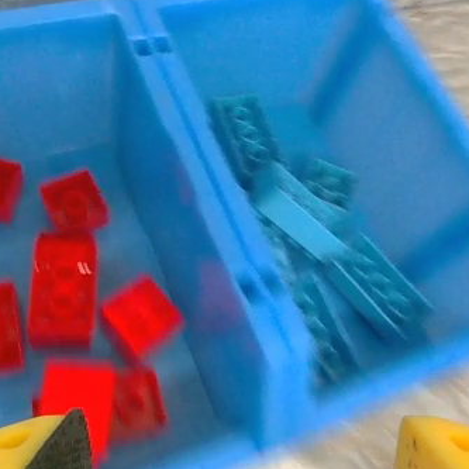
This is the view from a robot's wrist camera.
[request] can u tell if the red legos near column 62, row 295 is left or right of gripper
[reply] left
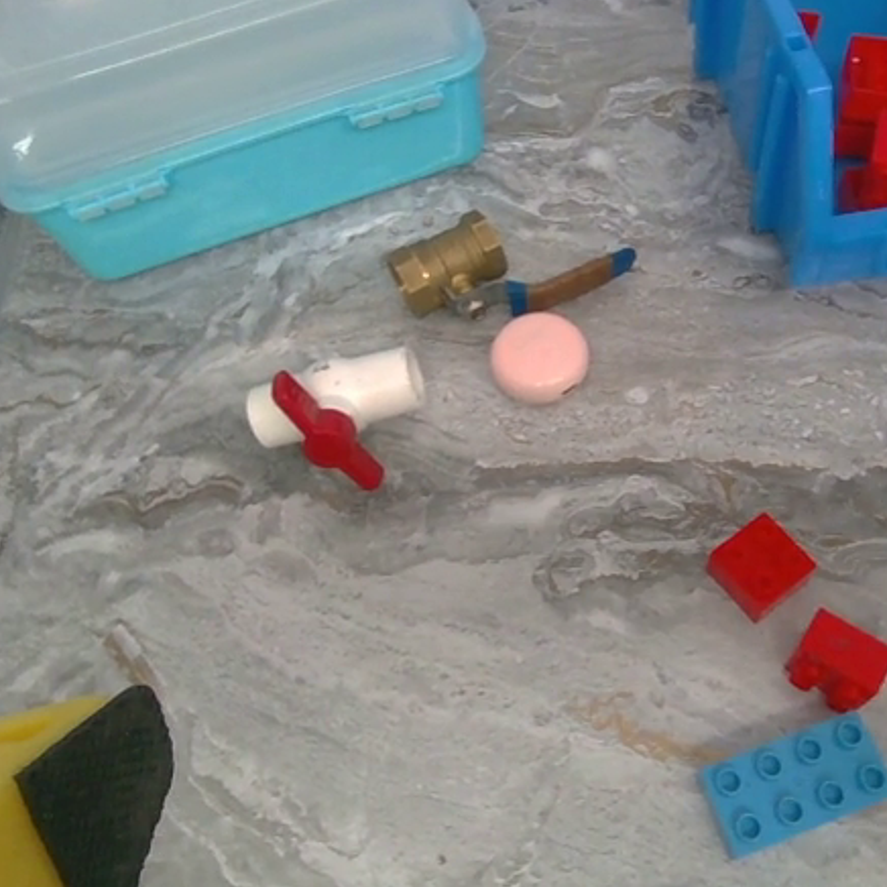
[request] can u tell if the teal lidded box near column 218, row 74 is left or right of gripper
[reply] left
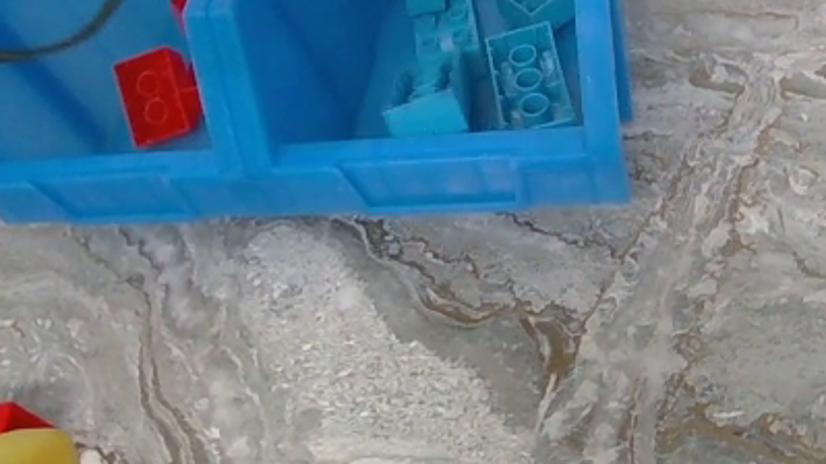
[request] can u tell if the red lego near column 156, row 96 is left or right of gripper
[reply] left
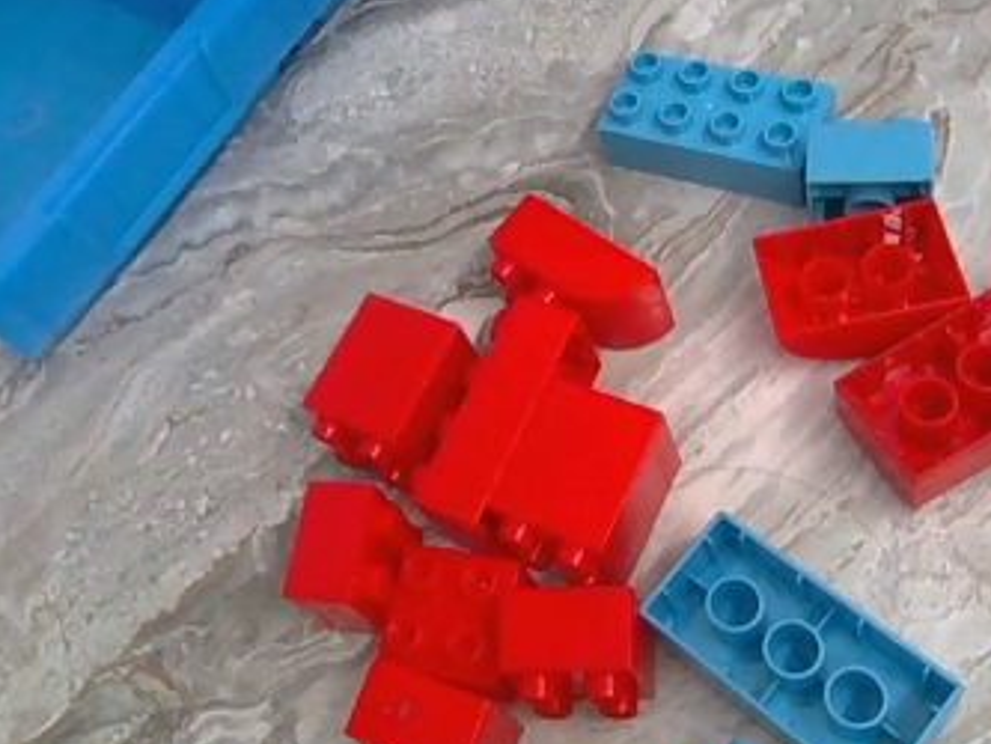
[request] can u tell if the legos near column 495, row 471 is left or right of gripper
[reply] right
